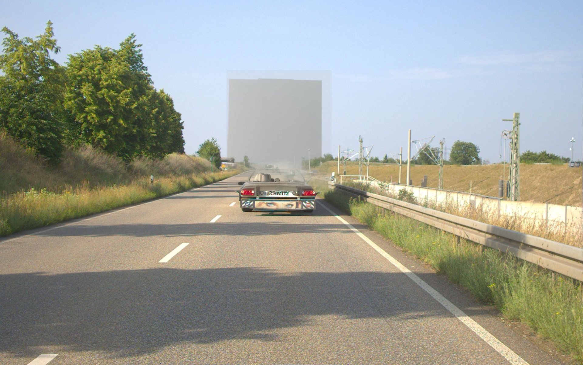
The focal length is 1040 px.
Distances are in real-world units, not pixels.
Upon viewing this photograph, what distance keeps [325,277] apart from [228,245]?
5.65m

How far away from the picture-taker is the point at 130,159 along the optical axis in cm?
7502

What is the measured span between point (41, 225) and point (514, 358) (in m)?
18.2

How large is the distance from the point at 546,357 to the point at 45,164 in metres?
38.5

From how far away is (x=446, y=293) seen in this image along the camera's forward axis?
12.9m

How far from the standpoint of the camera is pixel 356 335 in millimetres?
9493

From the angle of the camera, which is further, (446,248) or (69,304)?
(446,248)

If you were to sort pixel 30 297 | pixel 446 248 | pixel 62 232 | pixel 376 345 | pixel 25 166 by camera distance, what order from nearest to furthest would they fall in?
pixel 376 345 < pixel 30 297 < pixel 446 248 < pixel 62 232 < pixel 25 166

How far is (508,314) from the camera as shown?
1063cm

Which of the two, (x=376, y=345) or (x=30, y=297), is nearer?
(x=376, y=345)

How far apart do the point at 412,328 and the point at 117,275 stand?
5590 mm

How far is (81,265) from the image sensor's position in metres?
15.9

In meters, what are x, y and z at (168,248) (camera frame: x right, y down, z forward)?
(-2.21, 1.26, 19.05)

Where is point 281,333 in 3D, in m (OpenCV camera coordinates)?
(-0.08, 1.41, 9.52)

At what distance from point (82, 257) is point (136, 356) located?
903 cm

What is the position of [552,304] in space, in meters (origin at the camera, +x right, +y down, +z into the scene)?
(2.52, 1.19, 9.98)

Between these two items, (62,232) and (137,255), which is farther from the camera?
(62,232)

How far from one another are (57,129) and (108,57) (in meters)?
15.6

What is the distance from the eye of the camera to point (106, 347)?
28.6 ft

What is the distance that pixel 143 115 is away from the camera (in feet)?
205

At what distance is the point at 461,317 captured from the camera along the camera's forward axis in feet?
35.3

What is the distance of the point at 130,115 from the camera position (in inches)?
2430

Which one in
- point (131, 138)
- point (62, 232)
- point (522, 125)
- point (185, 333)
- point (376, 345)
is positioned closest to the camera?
point (376, 345)
